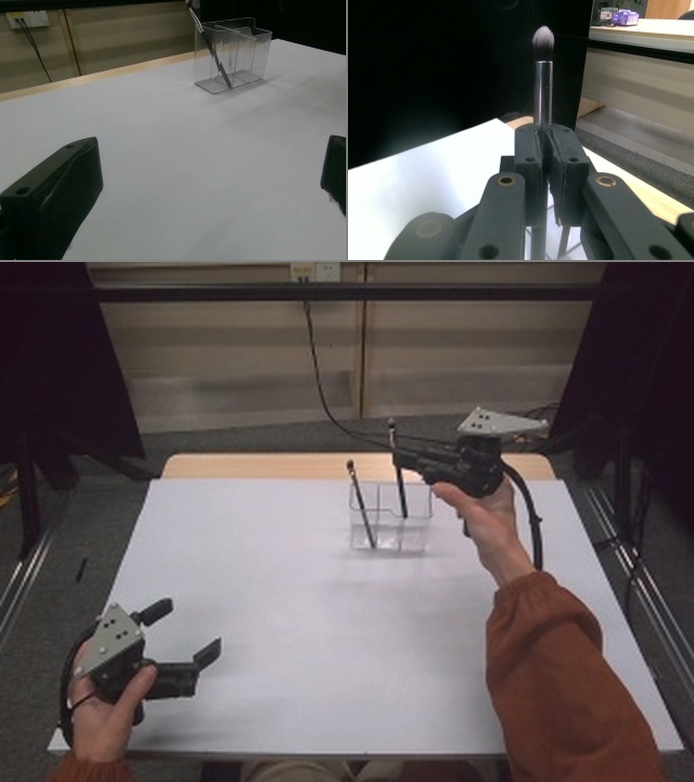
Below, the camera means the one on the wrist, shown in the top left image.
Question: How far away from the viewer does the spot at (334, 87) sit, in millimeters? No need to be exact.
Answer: 404 mm

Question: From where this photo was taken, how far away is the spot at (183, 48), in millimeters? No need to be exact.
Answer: 1827 mm

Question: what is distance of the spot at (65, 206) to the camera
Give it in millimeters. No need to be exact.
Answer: 65 mm

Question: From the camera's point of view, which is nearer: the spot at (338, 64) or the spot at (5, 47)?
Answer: The spot at (338, 64)

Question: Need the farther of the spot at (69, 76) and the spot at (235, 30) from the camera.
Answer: The spot at (69, 76)

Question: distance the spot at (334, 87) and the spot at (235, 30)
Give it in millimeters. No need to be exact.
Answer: 222 mm

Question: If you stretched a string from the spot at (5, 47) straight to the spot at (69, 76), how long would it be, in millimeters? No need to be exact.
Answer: 329 mm

